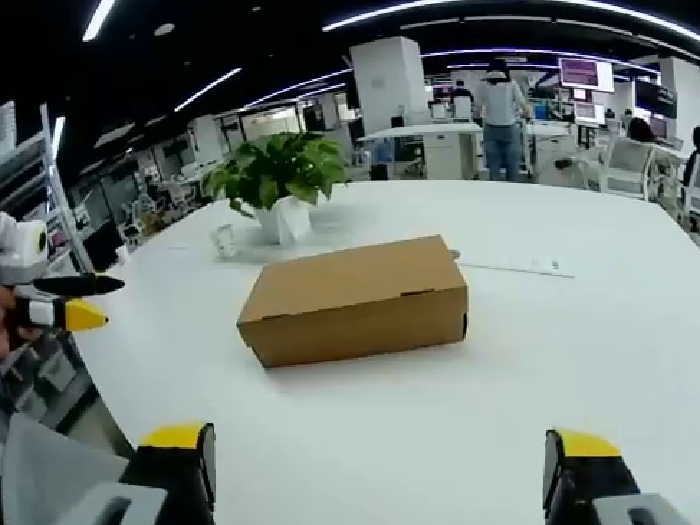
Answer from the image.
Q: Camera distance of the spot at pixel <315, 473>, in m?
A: Looks like 0.26 metres.
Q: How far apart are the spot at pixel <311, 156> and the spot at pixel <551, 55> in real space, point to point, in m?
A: Best guess: 6.60 metres.
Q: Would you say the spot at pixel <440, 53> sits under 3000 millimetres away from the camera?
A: no
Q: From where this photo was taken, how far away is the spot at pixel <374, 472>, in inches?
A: About 10 inches.
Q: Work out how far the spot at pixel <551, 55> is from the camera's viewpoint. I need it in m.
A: Its depth is about 4.04 metres.
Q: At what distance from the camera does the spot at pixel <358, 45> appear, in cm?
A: That's 441 centimetres.
